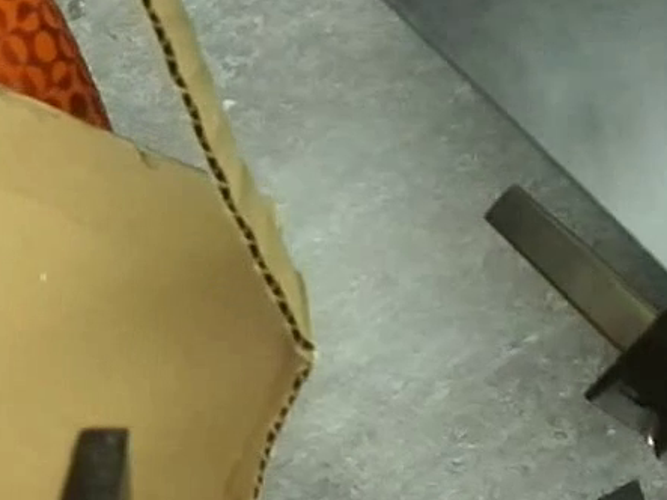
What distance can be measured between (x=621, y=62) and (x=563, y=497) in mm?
1086

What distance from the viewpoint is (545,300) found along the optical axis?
3.690 ft

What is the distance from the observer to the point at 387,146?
3.332 ft

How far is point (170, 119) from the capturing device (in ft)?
3.118

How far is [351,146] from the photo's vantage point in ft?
3.301

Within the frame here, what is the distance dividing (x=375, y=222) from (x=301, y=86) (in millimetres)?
152

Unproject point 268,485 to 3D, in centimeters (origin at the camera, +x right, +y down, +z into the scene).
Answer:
(-6.8, 24.4, 113.1)

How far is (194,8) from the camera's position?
36.31 inches

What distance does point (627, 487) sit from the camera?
124.6 cm

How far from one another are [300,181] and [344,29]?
0.456ft

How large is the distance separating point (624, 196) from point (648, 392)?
0.409ft

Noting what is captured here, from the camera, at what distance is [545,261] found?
402mm

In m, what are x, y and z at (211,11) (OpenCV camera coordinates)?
(-0.103, -0.198, 0.926)

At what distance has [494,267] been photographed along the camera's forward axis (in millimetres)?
1096
